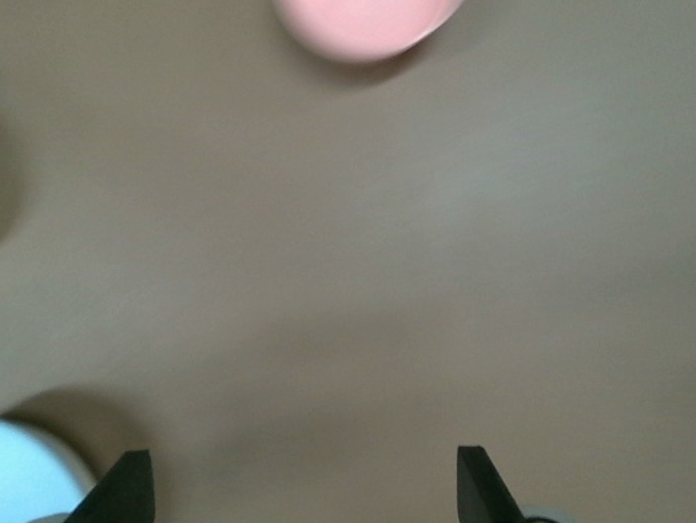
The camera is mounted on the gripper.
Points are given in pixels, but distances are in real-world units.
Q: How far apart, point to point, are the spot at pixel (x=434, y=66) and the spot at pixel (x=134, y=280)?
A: Straight line: 31.3 centimeters.
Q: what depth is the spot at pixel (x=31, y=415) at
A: I'd estimate 44.6 centimeters.
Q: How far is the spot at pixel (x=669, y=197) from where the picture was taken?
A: About 40.9 centimeters from the camera.
